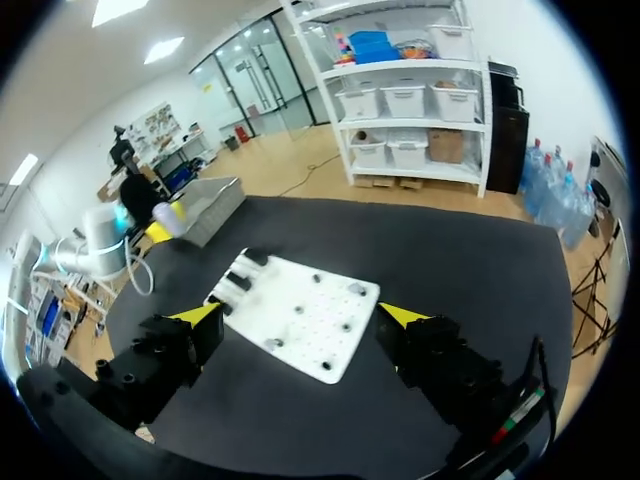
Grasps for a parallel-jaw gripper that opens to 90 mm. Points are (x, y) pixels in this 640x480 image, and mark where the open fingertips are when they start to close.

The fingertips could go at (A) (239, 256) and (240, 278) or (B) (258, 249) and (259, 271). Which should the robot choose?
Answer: B

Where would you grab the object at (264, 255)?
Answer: [[247, 268], [261, 249]]

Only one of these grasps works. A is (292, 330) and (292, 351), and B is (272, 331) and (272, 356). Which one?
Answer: B

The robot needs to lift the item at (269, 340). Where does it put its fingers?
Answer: [[273, 333], [274, 353]]

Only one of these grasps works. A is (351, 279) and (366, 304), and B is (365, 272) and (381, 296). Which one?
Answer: A

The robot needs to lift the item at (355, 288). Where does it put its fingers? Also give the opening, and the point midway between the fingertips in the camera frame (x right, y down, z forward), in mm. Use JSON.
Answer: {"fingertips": [[354, 281], [362, 303]], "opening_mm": 40, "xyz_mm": [75, 86, 293]}

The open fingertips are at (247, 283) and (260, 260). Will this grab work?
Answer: No

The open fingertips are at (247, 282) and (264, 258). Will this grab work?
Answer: No

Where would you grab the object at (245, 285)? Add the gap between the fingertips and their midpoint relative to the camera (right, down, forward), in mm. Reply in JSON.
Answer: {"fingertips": [[235, 292], [247, 275]], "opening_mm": 41, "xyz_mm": [-122, 95, 377]}

